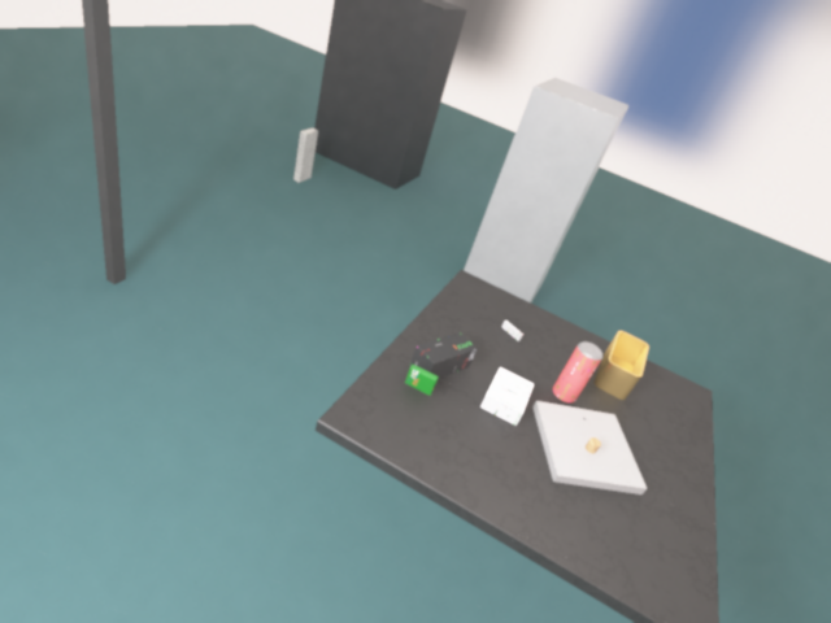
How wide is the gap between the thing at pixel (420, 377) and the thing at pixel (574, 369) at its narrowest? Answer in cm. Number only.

28

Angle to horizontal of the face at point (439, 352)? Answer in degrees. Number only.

0

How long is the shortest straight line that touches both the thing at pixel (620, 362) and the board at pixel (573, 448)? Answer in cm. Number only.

9

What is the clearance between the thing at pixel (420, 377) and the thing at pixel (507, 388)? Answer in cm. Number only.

10

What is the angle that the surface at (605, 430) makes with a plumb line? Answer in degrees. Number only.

90

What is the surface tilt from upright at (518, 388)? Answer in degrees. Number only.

90

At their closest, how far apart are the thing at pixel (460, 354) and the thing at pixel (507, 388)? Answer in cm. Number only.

6

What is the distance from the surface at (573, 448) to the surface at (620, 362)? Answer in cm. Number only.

39

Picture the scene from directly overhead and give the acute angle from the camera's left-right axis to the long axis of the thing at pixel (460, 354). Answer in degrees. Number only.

38

